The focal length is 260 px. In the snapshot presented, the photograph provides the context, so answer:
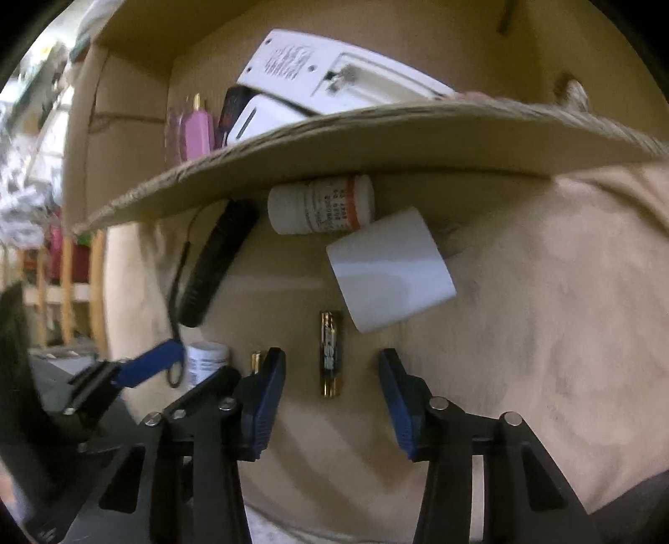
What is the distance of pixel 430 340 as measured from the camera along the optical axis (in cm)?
10.5

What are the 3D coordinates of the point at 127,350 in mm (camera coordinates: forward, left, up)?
(206, 221, -65)

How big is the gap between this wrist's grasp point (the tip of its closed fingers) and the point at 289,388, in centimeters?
2.9

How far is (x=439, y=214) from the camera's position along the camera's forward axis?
0.336ft

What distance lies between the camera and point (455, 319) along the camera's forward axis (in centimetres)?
10.1

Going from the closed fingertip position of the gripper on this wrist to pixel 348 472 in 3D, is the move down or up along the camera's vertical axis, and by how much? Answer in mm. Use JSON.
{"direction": "down", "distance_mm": 65}

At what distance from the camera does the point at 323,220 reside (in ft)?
0.357

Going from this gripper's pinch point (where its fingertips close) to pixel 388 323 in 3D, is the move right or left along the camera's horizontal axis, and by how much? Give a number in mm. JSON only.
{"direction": "right", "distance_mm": 20}

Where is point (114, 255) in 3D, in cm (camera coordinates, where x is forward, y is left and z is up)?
(22.0, 25.7, 4.0)

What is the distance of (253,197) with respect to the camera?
137mm

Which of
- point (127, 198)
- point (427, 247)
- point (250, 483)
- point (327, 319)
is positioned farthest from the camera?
point (250, 483)

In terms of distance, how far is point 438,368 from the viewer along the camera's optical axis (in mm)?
103

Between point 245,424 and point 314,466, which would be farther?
point 314,466

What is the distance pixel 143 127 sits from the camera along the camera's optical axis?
142 mm

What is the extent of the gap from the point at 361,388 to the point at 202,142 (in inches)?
7.23

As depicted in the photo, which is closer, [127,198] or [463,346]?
[127,198]

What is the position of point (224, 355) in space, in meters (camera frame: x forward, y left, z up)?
(0.135, 0.062, -0.038)

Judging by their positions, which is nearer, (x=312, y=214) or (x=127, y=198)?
(x=127, y=198)

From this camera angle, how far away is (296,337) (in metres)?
0.128

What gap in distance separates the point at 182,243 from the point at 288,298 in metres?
0.099

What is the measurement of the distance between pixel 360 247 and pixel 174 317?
15.0 cm

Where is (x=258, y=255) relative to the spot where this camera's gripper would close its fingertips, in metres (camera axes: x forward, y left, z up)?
(0.007, 0.042, 0.056)

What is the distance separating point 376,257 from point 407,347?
0.043 m

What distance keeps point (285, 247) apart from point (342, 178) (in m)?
0.047

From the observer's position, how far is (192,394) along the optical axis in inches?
4.22

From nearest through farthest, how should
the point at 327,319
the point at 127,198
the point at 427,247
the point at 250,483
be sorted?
the point at 127,198 < the point at 427,247 < the point at 327,319 < the point at 250,483

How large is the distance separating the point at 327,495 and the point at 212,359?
10.9 cm
